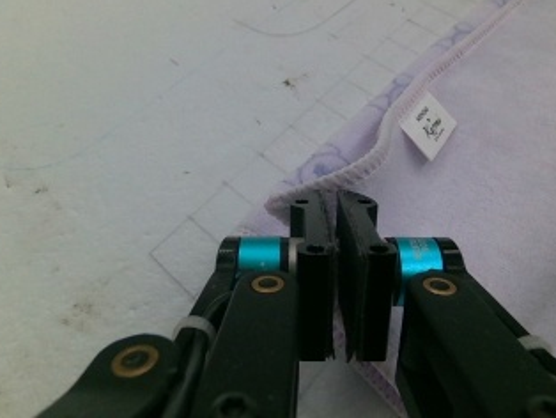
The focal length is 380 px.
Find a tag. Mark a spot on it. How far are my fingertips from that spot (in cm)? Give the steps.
Where the fingertips would meet: pixel (327, 227), depth ≈ 11.2 cm
Tag: pixel (429, 128), depth ≈ 16.6 cm
Forward = object depth - fingertip depth = 16.6 - 11.2 = 5.4 cm
Right of the fingertips ≈ 5.0 cm
Down from the fingertips ≈ -4.0 cm
Distance = √(forward² + right² + down²) = √(5.4² + 5.0² + (-4.0)²) = 8.4 cm
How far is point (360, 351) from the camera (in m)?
0.083
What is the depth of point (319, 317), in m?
0.082
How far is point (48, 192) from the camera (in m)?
0.149
